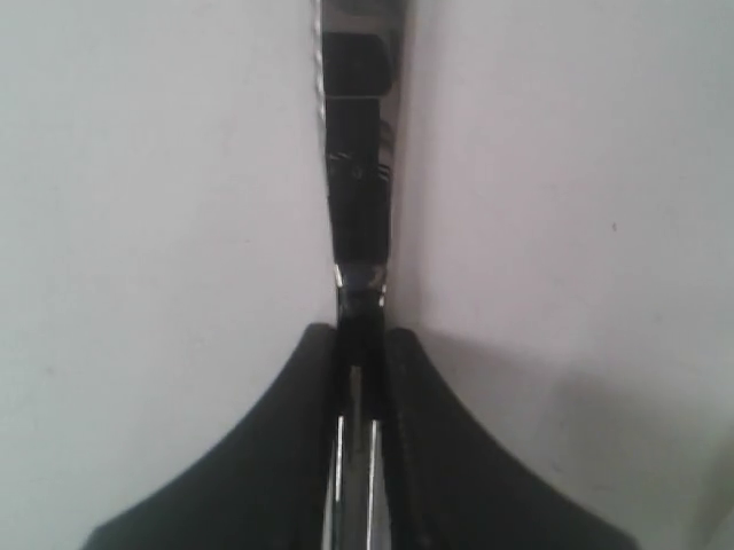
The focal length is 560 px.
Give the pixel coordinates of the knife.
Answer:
[357,172]

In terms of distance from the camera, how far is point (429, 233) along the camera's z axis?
0.120 meters

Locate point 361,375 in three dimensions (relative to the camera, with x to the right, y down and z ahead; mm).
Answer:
(-1, 27, 121)

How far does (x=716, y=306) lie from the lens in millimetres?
127

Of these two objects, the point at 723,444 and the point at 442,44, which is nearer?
the point at 442,44

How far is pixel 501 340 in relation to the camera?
126 millimetres

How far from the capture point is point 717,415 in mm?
134

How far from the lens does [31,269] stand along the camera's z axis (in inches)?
4.49

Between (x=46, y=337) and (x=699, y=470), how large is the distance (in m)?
0.152

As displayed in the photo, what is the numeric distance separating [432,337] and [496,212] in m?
0.031

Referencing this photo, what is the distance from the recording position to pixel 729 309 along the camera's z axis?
127 millimetres

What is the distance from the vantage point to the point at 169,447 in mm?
125

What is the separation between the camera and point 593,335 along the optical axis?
12.7cm

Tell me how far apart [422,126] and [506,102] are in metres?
0.017

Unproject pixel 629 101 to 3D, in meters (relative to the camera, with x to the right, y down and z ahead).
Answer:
(0.053, -0.030, 0.114)

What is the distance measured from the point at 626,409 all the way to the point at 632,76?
75 mm
